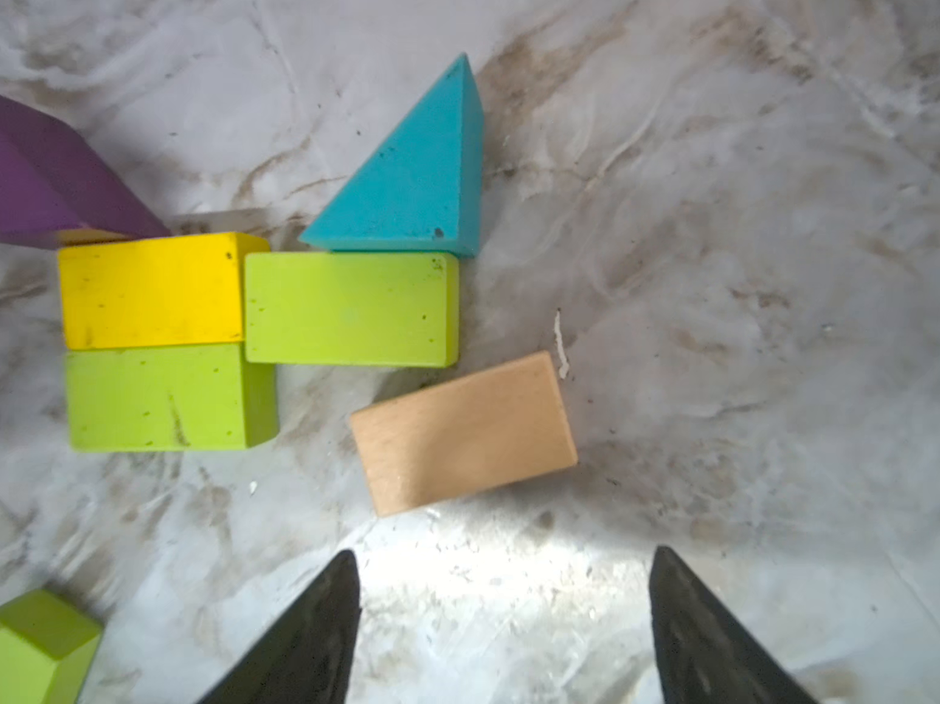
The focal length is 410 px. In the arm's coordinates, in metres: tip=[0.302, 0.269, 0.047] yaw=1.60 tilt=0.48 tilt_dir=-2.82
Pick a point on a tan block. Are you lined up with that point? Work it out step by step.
Tan block: pixel (475, 434)
Spot straight below the gripper: (523, 515)
Error right in the image ≈ -0.012 m
Error up in the image ≈ 0.026 m
Image right, in the arm's axes = (cos(yaw), sin(yaw)) = (cos(1.60), sin(1.60)) = (-0.029, 1.000)
Image up, in the arm's axes = (-sin(yaw), cos(yaw)) = (-1.000, -0.029)
Move = error right × image right + error up × image up = -0.012 × (-0.029, 1.000) + 0.026 × (-1.000, -0.029) = (-0.026, -0.013) m
Goal = tip + move = (0.302, 0.269) + (-0.026, -0.013) = (0.276, 0.256) m
Length of the move = √((-0.026)² + (-0.013)²) = 0.029 m
Lined up (within 0.02 m)? 0.029 ≥ 0.02, so no
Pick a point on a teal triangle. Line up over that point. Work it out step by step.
Teal triangle: pixel (407, 203)
Spot straight below the gripper: (523, 515)
Error right in the image ≈ -0.025 m
Error up in the image ≈ 0.081 m
Image right, in the arm's axes = (cos(yaw), sin(yaw)) = (cos(1.60), sin(1.60)) = (-0.029, 1.000)
Image up, in the arm's axes = (-sin(yaw), cos(yaw)) = (-1.000, -0.029)
Move = error right × image right + error up × image up = -0.025 × (-0.029, 1.000) + 0.081 × (-1.000, -0.029) = (-0.080, -0.027) m
Goal = tip + move = (0.302, 0.269) + (-0.080, -0.027) = (0.222, 0.242) m
Length of the move = √((-0.080)² + (-0.027)²) = 0.084 m
Lined up before moving (within 0.02 m)? 0.084 ≥ 0.02, so no
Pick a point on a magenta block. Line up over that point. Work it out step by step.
Magenta block: pixel (38, 193)
Spot straight below the gripper: (523, 515)
Error right in the image ≈ -0.126 m
Error up in the image ≈ 0.086 m
Image right, in the arm's axes = (cos(yaw), sin(yaw)) = (cos(1.60), sin(1.60)) = (-0.029, 1.000)
Image up, in the arm's axes = (-sin(yaw), cos(yaw)) = (-1.000, -0.029)
Move = error right × image right + error up × image up = -0.126 × (-0.029, 1.000) + 0.086 × (-1.000, -0.029) = (-0.082, -0.128) m
Goal = tip + move = (0.302, 0.269) + (-0.082, -0.128) = (0.220, 0.141) m
Length of the move = √((-0.082)² + (-0.128)²) = 0.152 m
Lined up before moving (within 0.02 m)? 0.152 ≥ 0.02, so no
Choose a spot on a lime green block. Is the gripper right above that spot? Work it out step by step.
Lime green block: pixel (151, 398)
Spot straight below the gripper: (523, 515)
Error right in the image ≈ -0.110 m
Error up in the image ≈ 0.033 m
Image right, in the arm's axes = (cos(yaw), sin(yaw)) = (cos(1.60), sin(1.60)) = (-0.029, 1.000)
Image up, in the arm's axes = (-sin(yaw), cos(yaw)) = (-1.000, -0.029)
Move = error right × image right + error up × image up = -0.110 × (-0.029, 1.000) + 0.033 × (-1.000, -0.029) = (-0.030, -0.111) m
Goal = tip + move = (0.302, 0.269) + (-0.030, -0.111) = (0.272, 0.158) m
Length of the move = √((-0.030)² + (-0.111)²) = 0.115 m
Lined up (within 0.02 m)? 0.115 ≥ 0.02, so no
